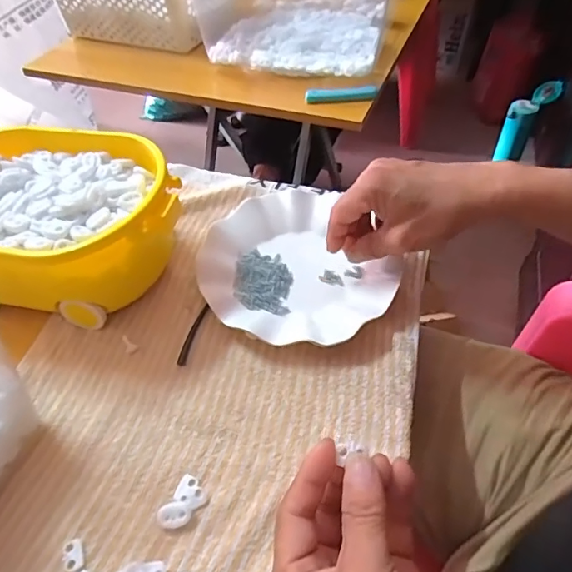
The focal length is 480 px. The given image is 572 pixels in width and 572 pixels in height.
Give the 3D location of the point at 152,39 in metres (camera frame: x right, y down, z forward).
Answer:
(-0.228, -0.422, 0.799)

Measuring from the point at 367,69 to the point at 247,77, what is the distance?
18.6 cm

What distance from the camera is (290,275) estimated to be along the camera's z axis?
0.455 meters

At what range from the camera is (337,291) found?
0.442 meters

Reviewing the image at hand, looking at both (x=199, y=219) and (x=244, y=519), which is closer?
(x=244, y=519)

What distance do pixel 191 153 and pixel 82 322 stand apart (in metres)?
1.320

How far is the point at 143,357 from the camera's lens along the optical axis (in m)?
0.406

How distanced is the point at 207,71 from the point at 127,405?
56.9cm

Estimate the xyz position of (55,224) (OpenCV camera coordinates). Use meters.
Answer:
(-0.188, -0.050, 0.385)

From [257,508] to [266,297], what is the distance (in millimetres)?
175

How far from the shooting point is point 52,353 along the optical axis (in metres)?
0.410

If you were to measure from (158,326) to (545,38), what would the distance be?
1486 millimetres

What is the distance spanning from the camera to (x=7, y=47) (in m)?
1.144

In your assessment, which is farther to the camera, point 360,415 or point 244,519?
point 360,415

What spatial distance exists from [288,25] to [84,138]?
501 mm

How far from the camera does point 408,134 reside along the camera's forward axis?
1.413m

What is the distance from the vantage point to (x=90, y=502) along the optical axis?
0.339m

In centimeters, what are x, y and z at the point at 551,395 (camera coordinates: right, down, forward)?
(22.4, 9.2, 42.3)

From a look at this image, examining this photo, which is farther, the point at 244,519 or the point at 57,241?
the point at 57,241

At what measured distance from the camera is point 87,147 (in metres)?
0.461

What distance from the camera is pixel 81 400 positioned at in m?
0.385

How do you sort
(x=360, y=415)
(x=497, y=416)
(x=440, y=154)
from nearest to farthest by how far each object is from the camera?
(x=360, y=415)
(x=497, y=416)
(x=440, y=154)

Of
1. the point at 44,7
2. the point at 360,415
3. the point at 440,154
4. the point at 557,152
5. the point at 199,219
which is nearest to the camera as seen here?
the point at 360,415
